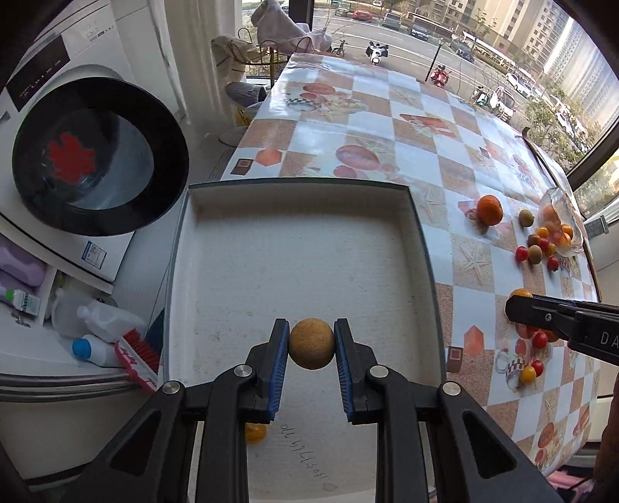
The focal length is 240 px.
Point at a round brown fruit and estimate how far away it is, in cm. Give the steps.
Location: (312, 343)
Endpoints: (311, 317), (311, 370)
Apparent span = 370 - 317 = 53 px
Physical span ≈ 2.5 cm
Depth = focal length · physical span / apparent span = 240 · 2.5 / 53 = 11.3 cm
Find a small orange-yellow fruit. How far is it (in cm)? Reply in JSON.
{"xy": [255, 432], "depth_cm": 13.7}
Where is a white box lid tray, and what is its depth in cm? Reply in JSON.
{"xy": [294, 248], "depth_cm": 20.8}
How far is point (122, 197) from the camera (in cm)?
46.8
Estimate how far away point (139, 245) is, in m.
0.76
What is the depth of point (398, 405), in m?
0.06
